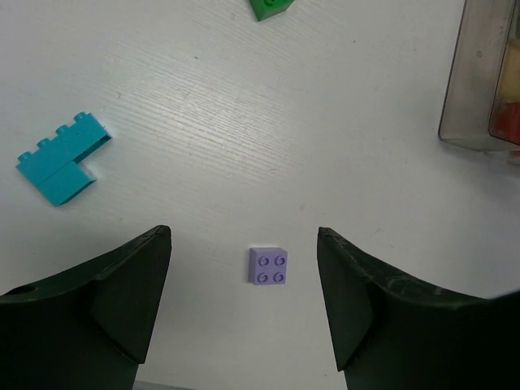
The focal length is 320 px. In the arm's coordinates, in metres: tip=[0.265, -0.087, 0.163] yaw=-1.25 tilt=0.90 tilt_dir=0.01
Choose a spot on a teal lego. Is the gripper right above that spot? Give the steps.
Teal lego: at (53, 168)
Spot straight below the gripper: (190, 210)
Error right in the picture ≈ -0.103 m
Error up in the picture ≈ 0.035 m
Picture right, in the arm's axes = (cos(yaw), sin(yaw)) = (cos(-1.25), sin(-1.25)) = (0.315, -0.949)
Picture up, in the arm's axes = (-sin(yaw), cos(yaw)) = (0.949, 0.315)
Move = error right × picture right + error up × picture up = -0.103 × (0.315, -0.949) + 0.035 × (0.949, 0.315) = (0.001, 0.109) m
Goal = tip + move = (0.265, -0.087) + (0.001, 0.109) = (0.266, 0.022) m
Length of the move = √(0.001² + 0.109²) = 0.109 m
Lined up (within 0.02 m)? 0.109 ≥ 0.02, so no
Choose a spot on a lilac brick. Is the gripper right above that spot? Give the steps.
Lilac brick: at (268, 262)
Spot straight below the gripper: (190, 210)
Error right in the picture ≈ 0.067 m
Error up in the picture ≈ -0.048 m
Picture right, in the arm's axes = (cos(yaw), sin(yaw)) = (cos(-1.25), sin(-1.25)) = (0.315, -0.949)
Picture up, in the arm's axes = (-sin(yaw), cos(yaw)) = (0.949, 0.315)
Move = error right × picture right + error up × picture up = 0.067 × (0.315, -0.949) + (-0.048) × (0.949, 0.315) = (-0.024, -0.079) m
Goal = tip + move = (0.265, -0.087) + (-0.024, -0.079) = (0.241, -0.166) m
Length of the move = √((-0.024)² + (-0.079)²) = 0.083 m
Lined up (within 0.02 m)? 0.083 ≥ 0.02, so no
